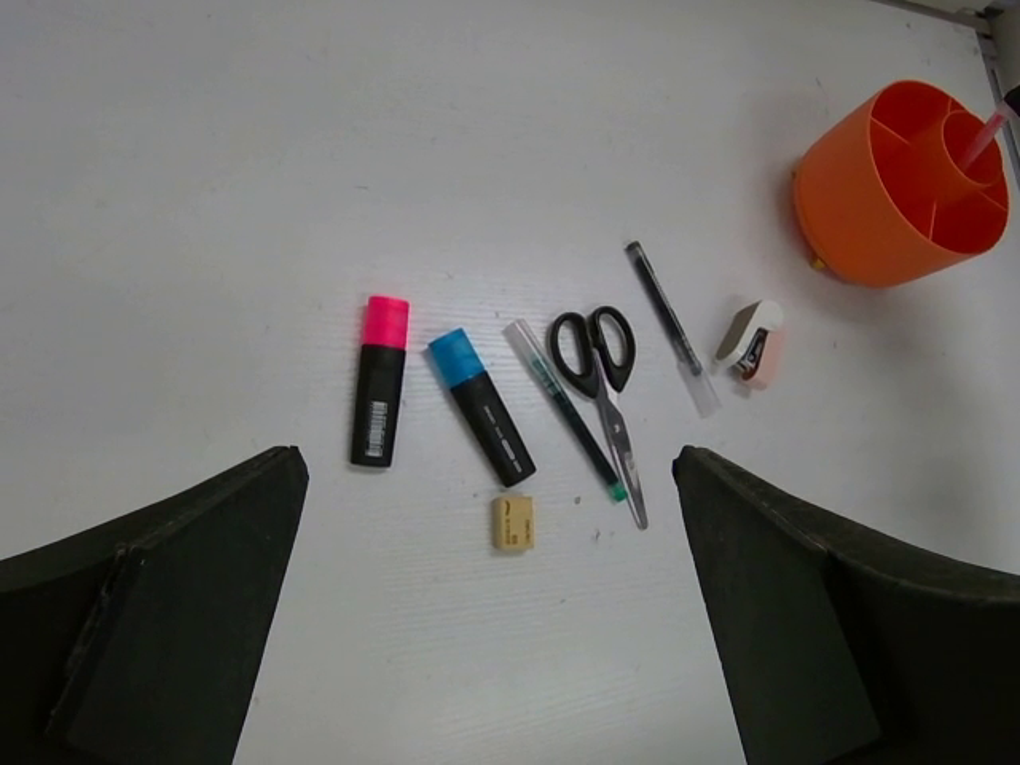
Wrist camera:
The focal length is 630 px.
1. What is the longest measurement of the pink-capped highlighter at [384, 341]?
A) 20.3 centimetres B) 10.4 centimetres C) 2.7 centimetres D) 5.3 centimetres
B
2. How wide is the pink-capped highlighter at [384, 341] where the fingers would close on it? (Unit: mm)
25 millimetres.
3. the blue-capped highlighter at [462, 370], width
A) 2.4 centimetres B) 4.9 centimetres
A
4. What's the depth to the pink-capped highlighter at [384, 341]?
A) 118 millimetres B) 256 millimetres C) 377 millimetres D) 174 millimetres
C
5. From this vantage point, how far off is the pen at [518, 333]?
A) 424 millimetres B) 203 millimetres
A
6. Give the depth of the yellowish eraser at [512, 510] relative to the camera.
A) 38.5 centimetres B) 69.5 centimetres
A
